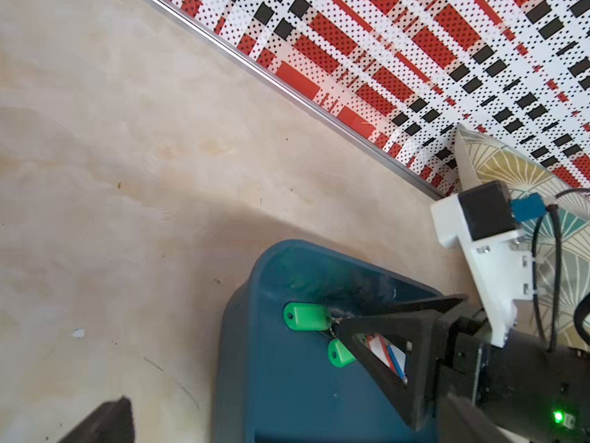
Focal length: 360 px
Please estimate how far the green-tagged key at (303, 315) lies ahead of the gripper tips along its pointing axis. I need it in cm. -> 17
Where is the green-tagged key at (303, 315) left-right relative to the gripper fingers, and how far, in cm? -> right 2
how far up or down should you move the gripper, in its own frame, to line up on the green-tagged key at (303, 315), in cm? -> down 12
